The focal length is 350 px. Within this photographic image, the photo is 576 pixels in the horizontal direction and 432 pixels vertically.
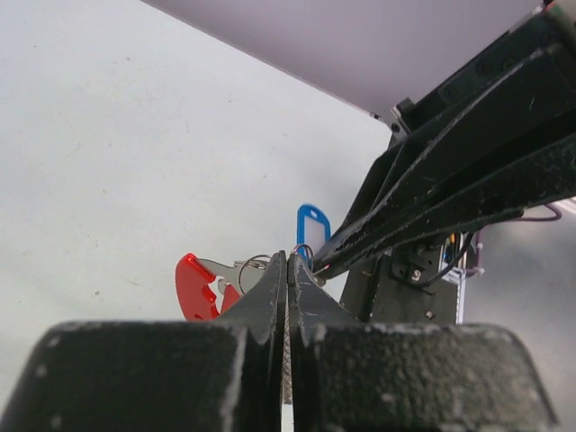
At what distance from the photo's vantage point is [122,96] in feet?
1.731

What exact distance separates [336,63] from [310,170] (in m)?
0.305

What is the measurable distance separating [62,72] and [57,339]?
622 mm

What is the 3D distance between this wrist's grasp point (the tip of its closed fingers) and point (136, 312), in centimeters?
28.0

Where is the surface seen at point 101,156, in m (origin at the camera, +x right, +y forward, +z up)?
(-0.249, 0.458, 0.082)

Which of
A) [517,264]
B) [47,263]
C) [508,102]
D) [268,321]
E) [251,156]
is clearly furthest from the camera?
[517,264]

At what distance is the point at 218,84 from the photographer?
1.998ft

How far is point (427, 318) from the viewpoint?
462mm

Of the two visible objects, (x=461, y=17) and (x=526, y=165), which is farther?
(x=461, y=17)

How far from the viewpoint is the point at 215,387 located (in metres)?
0.032

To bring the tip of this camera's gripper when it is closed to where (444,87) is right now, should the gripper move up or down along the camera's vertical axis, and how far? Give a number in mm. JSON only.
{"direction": "up", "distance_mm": 77}

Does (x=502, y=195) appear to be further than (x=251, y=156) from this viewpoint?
No

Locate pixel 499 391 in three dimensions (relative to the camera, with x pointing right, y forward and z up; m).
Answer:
(0.019, 0.031, -0.015)

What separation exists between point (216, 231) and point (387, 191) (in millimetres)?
313

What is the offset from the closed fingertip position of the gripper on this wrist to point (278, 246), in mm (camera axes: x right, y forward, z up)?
(-15, 313, -18)

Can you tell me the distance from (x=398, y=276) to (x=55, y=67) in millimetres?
586

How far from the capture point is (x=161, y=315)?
0.371m

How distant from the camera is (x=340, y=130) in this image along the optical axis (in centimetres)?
63.9

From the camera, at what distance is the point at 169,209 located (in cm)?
44.5

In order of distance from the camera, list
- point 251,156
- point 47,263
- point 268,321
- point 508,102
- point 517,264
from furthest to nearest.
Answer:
point 517,264, point 251,156, point 47,263, point 508,102, point 268,321

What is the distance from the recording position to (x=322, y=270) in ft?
0.545

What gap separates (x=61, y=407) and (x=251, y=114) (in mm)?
594

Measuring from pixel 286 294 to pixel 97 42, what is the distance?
0.654 m

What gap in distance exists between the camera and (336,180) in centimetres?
56.3

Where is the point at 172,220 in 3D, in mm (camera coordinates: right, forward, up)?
(-147, 436, -3)

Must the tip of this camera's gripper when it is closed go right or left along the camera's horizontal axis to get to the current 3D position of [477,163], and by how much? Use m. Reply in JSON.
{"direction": "right", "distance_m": 0.074}

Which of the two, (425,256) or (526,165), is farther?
(425,256)
